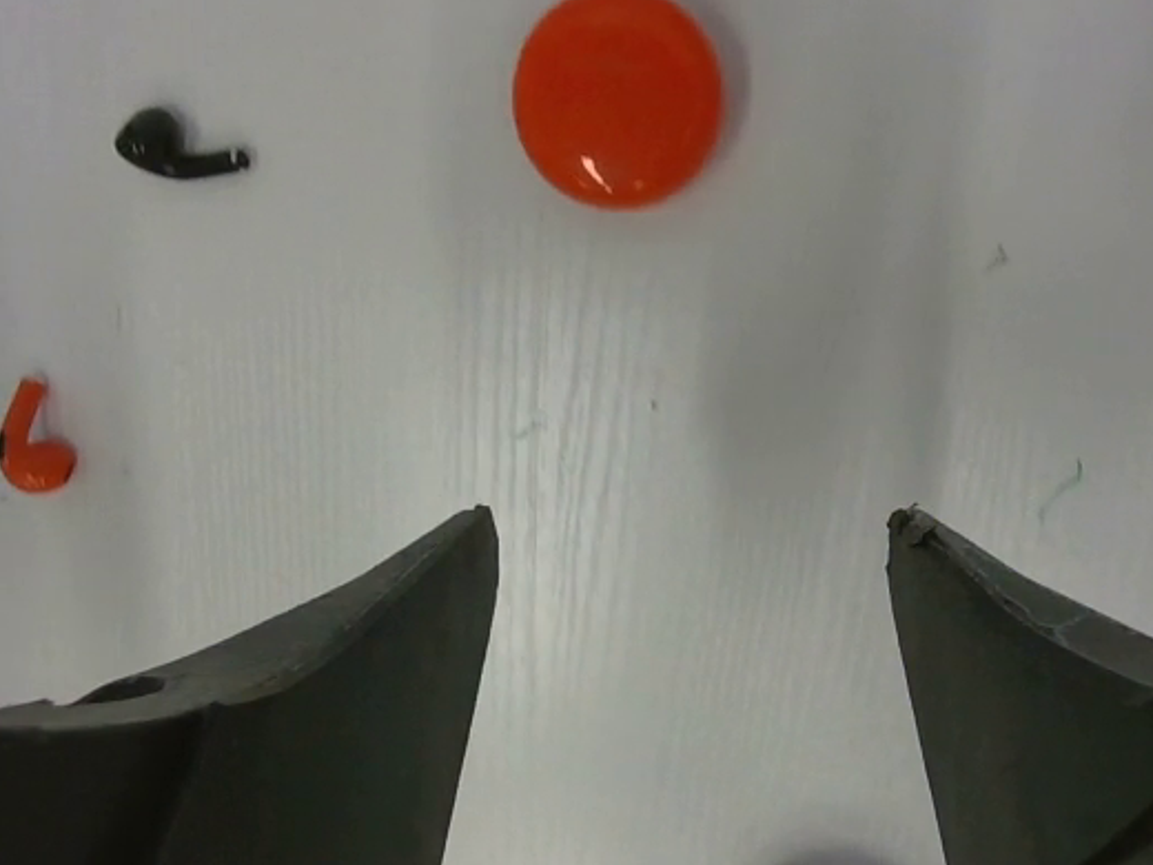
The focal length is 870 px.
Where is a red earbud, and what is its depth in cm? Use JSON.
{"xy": [34, 464], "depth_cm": 24.3}
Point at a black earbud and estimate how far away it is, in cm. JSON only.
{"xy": [154, 136], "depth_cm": 22.2}
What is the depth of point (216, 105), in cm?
22.5
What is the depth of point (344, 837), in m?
0.09
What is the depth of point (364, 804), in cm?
9.1
